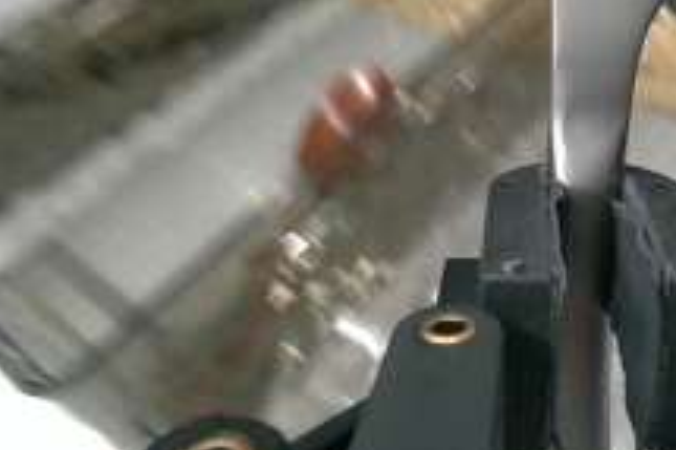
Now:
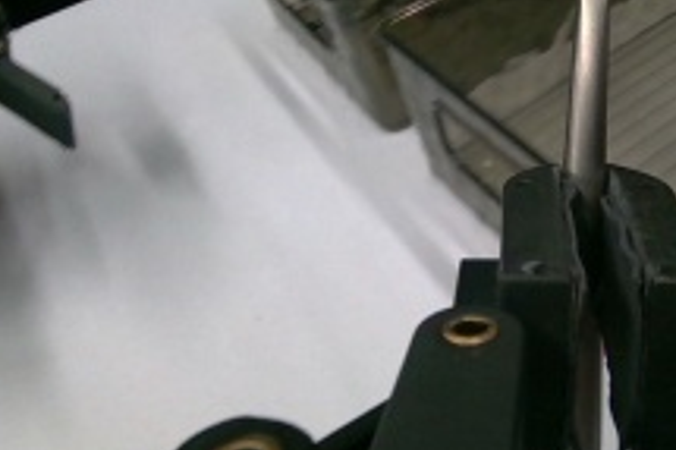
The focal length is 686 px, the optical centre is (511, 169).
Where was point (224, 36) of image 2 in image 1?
out of view
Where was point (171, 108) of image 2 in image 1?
out of view
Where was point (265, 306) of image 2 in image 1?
out of view
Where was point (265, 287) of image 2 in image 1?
out of view
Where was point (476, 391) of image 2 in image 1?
on the gripper
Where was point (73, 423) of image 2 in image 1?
out of view
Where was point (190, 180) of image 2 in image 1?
out of view
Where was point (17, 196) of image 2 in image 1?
out of view
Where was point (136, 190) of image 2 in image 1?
out of view
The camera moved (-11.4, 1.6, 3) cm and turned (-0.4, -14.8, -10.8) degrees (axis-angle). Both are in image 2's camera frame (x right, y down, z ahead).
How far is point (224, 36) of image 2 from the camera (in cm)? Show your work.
Match in image 1: out of view, so can't triangulate
Depth ≈ 42.5 cm
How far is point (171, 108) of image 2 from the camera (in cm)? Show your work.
Match in image 1: out of view, so can't triangulate
Depth ≈ 38.0 cm
